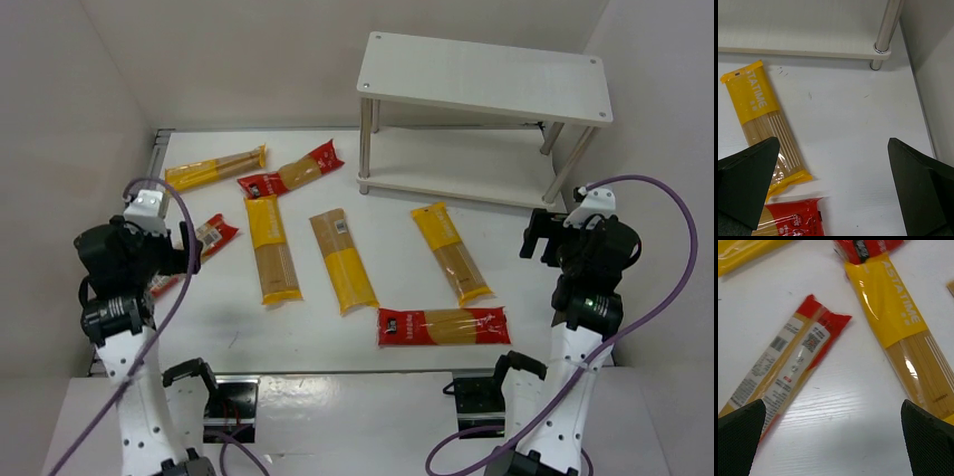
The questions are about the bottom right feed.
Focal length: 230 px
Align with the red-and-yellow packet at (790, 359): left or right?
Left
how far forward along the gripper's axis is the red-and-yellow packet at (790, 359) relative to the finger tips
About 5.9 in
